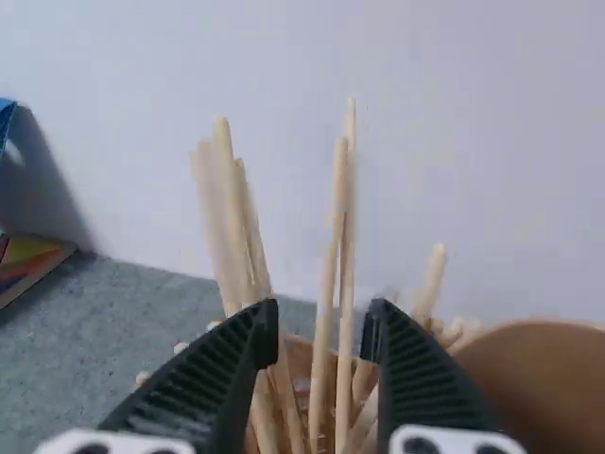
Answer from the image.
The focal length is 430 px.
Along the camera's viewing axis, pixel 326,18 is 26.5 centimeters out.
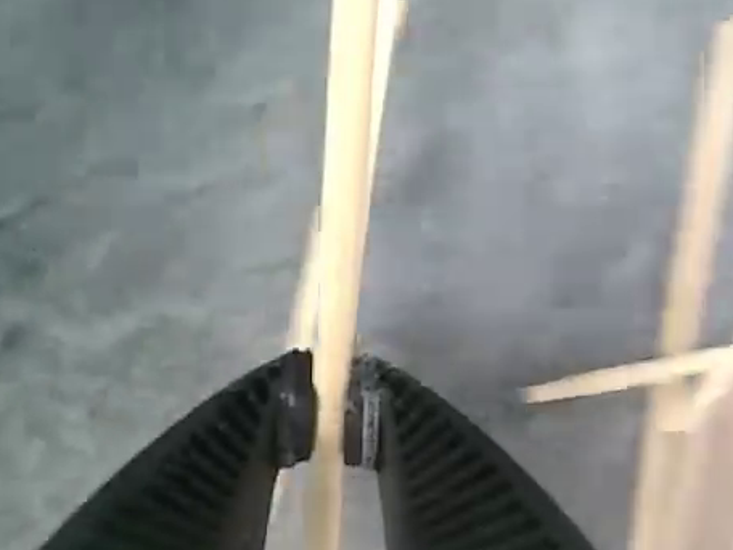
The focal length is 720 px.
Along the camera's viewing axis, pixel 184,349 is 17.3 centimeters out.
